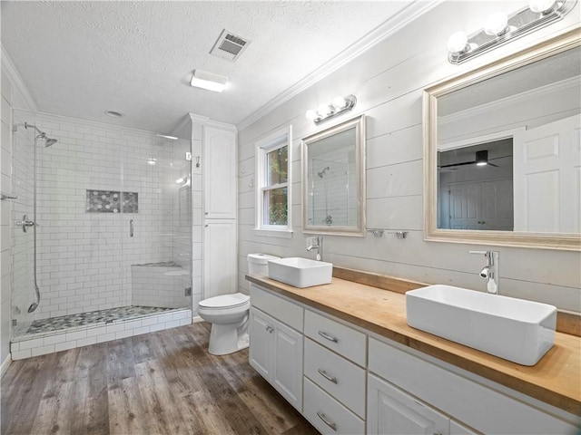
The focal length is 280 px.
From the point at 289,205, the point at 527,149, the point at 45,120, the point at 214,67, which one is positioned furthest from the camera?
the point at 45,120

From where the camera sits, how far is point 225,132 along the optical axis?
3625 mm

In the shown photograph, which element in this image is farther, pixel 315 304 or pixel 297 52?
pixel 297 52

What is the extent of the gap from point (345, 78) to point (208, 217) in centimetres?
219

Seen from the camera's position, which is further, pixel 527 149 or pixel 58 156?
pixel 58 156

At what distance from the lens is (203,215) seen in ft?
11.2

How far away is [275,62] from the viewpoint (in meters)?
2.25

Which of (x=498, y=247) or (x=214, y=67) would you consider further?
(x=214, y=67)

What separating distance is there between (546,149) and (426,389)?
109 cm

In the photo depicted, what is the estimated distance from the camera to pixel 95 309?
3.55 metres

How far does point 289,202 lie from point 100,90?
6.76 feet

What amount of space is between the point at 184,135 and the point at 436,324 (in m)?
3.53

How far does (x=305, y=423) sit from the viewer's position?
1.72m

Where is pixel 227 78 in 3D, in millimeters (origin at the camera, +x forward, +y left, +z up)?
(2484, 551, 1217)

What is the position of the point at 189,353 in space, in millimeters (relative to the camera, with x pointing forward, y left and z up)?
(2602, 925, -1249)

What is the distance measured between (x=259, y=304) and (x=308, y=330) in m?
0.60

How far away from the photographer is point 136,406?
6.15 ft

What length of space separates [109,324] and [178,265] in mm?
994

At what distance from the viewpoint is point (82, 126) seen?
3551 mm

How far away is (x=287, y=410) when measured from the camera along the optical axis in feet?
6.00

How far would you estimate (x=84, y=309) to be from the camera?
3498 millimetres

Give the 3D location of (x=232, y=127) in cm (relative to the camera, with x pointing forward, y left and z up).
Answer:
(367, 74, 116)

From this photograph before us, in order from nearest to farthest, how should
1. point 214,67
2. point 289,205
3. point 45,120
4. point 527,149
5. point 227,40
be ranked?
1. point 527,149
2. point 227,40
3. point 214,67
4. point 289,205
5. point 45,120
